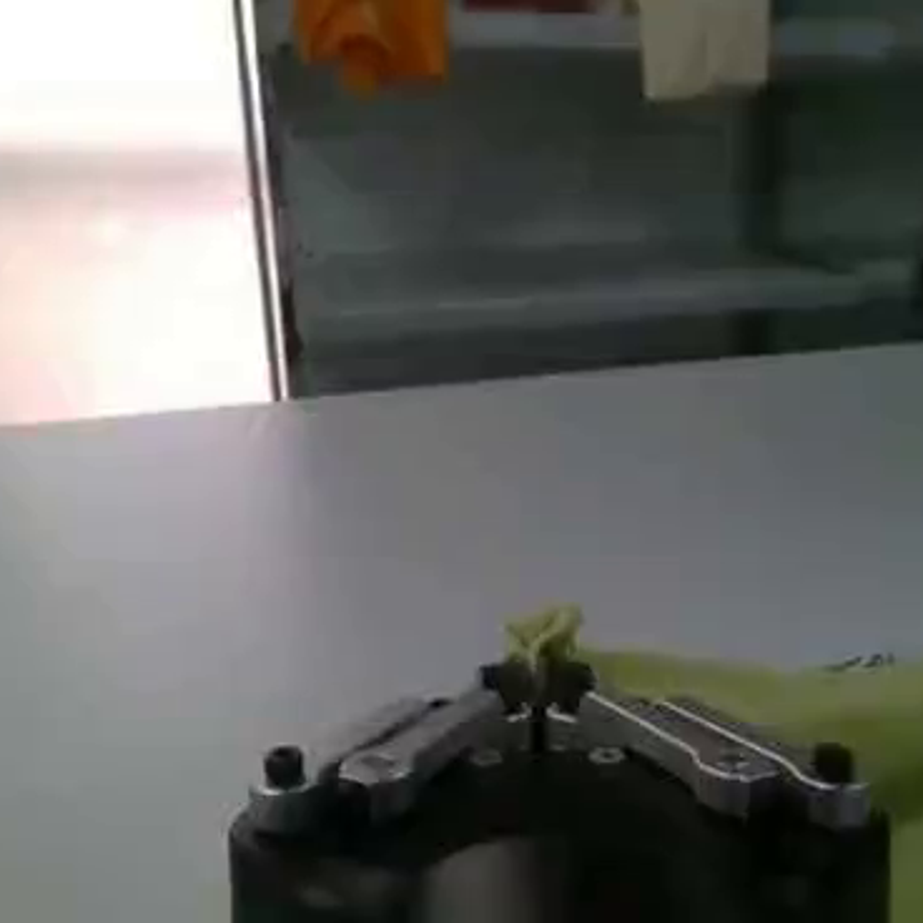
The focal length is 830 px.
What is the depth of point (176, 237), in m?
1.523
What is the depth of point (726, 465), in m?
0.477
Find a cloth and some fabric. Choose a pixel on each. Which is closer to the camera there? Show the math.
Cloth: at (683, 71), depth ~ 110.4 cm
Fabric: at (382, 38), depth ~ 97.4 cm
Comparison: 97.4 < 110.4
Closer: fabric
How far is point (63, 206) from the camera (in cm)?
147.4
